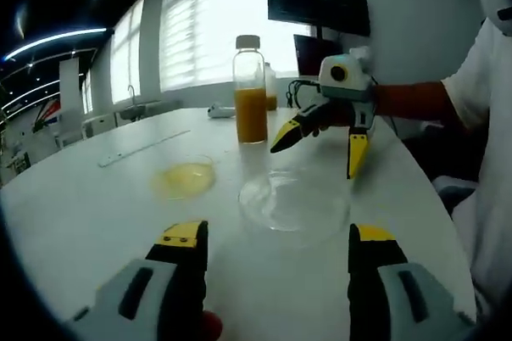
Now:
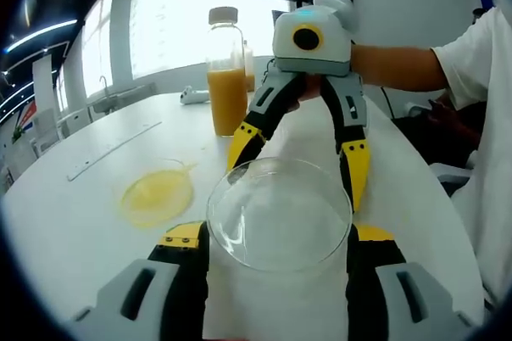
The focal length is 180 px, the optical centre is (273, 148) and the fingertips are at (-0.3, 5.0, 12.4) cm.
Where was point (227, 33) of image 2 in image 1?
[251, 57]
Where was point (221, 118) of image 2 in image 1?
[244, 128]
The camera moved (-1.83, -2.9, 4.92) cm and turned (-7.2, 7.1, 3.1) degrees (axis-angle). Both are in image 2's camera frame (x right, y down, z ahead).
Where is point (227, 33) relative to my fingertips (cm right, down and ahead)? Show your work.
In image 1: (251, 57)
Lens distortion: too large to triangulate
Depth by eye ≈ 23.4 cm
Right of the camera ≈ -7.3 cm
Down from the camera ≈ -18.0 cm
From the fingertips = (right, down, depth) - fingertips = (-7.3, -18.0, 23.4) - (-0.3, 5.0, 12.4) = (-7.0, -23.0, 11.0) cm
Between the fingers? no
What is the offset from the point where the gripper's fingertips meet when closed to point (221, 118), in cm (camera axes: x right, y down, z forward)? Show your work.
In image 1: (244, 128)
Lens distortion: too large to triangulate
Depth by eye ≈ 29.2 cm
Right of the camera ≈ -8.8 cm
Down from the camera ≈ -5.1 cm
From the fingertips = (right, down, depth) - fingertips = (-8.8, -5.1, 29.2) - (-0.3, 5.0, 12.4) = (-8.5, -10.1, 16.8) cm
Between the fingers? no
